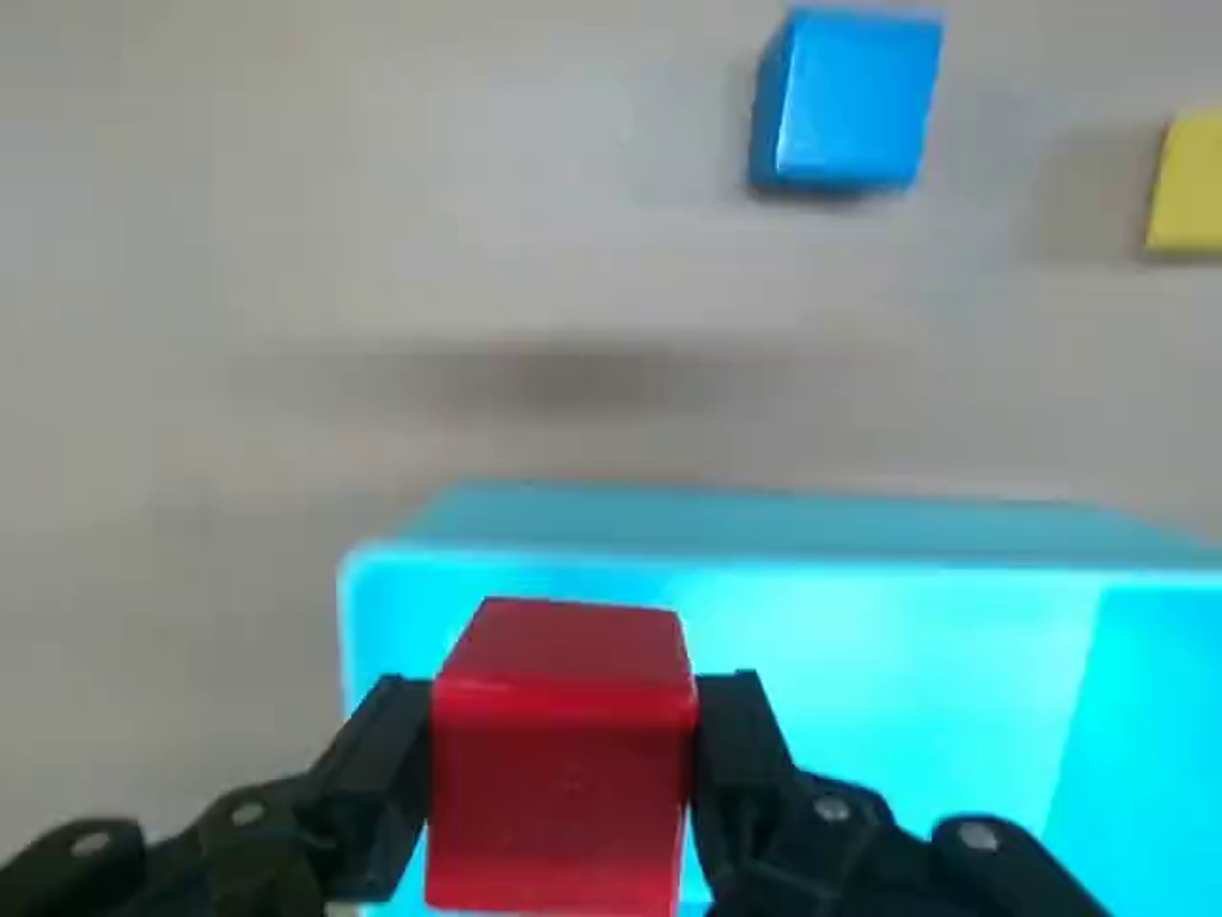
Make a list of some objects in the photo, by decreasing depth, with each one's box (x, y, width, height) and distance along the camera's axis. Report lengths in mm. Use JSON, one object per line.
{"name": "light blue box", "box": [338, 483, 884, 434], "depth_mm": 345}
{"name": "blue cube", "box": [748, 10, 195, 183], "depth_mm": 236}

